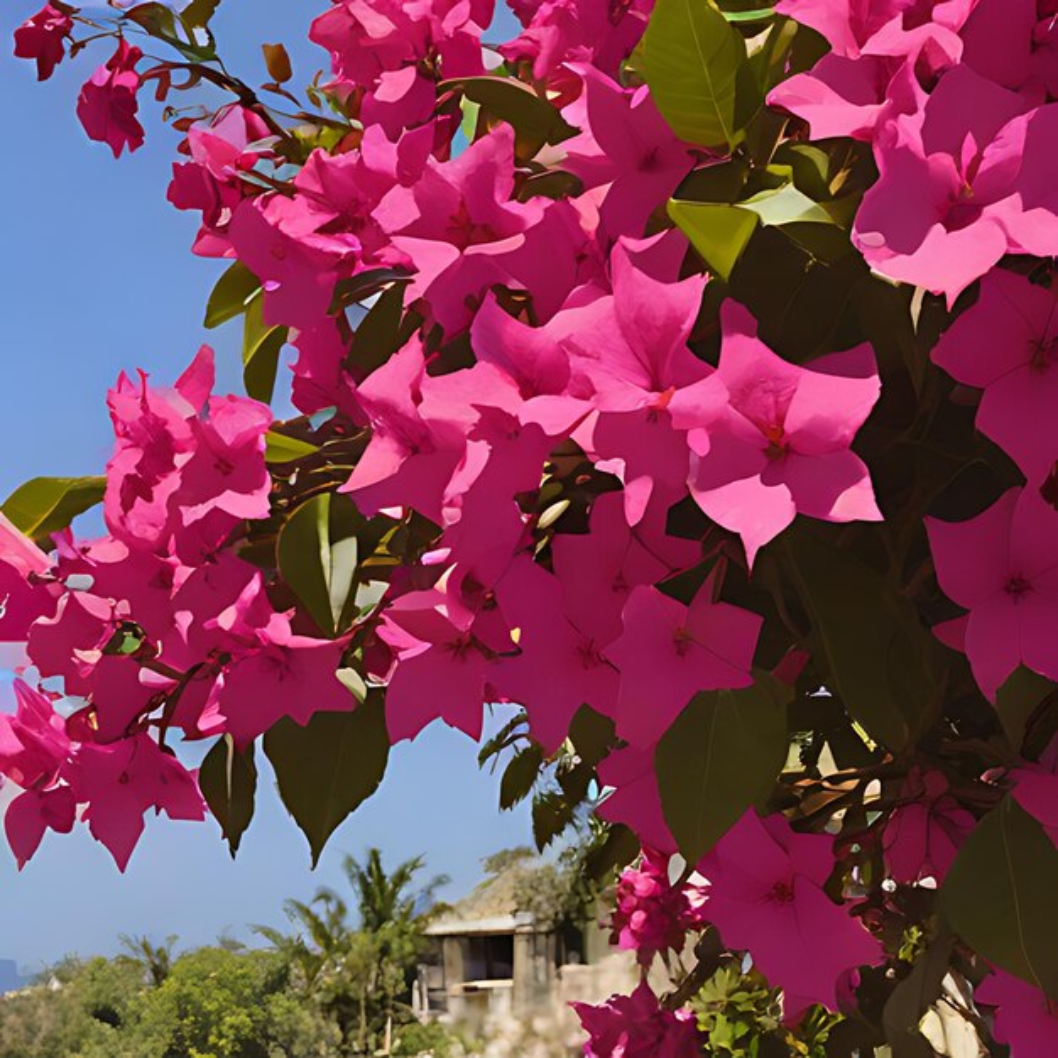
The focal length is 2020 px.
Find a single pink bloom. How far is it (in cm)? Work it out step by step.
Position in the image: (783, 436)
Edges: (749, 561), (752, 318)
Size in the image = √((752 - 749)² + (561 - 318)²) = 243 px
Real size ≈ 5.3 cm
Distance from the camera = focal length · real size / size in the image = 2020 · 5.3 / 243 = 44.1 cm
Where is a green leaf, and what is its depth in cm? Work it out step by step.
Position in the image: (866, 639)
Edges: (800, 526), (918, 732)
Size in the image = √((918 - 800)² + (732 - 526)²) = 237 px
Real size ≈ 5.6 cm
Distance from the camera = focal length · real size / size in the image = 2020 · 5.6 / 237 = 47.7 cm
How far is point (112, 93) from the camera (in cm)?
65.6
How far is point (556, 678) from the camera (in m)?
0.471
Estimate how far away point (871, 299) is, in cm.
46.5
